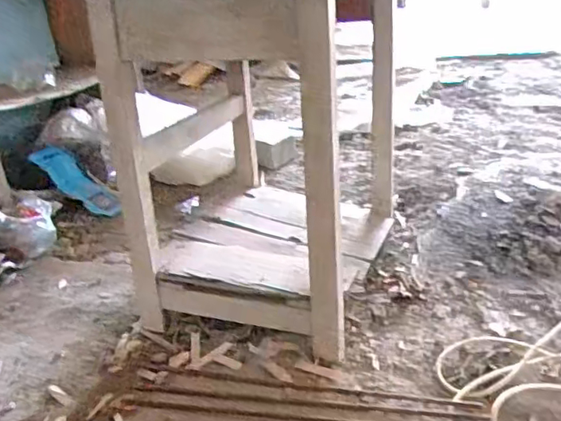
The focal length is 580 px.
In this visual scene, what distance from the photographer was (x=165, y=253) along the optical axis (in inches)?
48.80

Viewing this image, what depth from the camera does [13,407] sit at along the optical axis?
1096mm

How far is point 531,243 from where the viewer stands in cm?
144.9

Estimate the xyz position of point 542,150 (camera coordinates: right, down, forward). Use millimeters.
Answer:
(952, -219, 2099)

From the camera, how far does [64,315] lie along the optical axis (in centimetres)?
137.9

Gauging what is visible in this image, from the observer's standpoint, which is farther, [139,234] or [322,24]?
[139,234]

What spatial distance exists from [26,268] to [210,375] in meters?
0.742

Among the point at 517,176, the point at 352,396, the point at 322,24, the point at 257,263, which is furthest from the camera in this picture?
the point at 517,176

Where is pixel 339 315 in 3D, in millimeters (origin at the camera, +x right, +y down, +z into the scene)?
(110, 196, 1080)

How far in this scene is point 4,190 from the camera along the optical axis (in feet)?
5.759

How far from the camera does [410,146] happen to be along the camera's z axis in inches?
89.60

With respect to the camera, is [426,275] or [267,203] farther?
[267,203]

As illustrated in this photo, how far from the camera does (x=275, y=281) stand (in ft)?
3.856

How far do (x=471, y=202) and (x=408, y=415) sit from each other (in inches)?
35.62

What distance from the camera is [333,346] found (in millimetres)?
1083

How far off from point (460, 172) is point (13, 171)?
144.8 cm

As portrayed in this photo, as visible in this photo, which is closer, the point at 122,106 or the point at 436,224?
the point at 122,106

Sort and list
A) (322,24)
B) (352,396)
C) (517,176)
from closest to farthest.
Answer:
(322,24) < (352,396) < (517,176)

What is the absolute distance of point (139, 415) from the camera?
3.421 feet

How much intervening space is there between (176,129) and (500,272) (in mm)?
825

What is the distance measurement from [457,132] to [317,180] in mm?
1589

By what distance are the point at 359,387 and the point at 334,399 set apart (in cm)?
5.6

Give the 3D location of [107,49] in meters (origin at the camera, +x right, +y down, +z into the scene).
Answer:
(-0.310, -0.287, 1.032)
